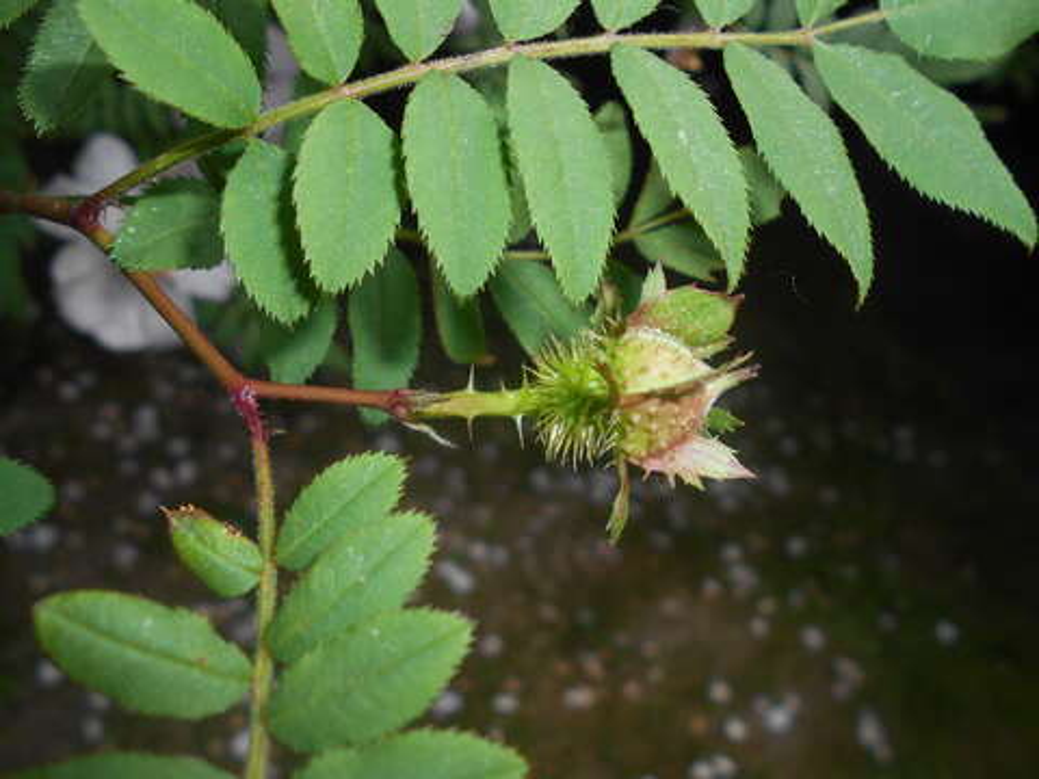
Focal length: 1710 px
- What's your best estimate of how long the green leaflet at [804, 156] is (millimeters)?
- 22 mm.
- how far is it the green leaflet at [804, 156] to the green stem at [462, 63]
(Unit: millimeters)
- I get 28 mm.
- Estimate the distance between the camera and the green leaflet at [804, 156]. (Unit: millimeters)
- I'd say 137 mm.
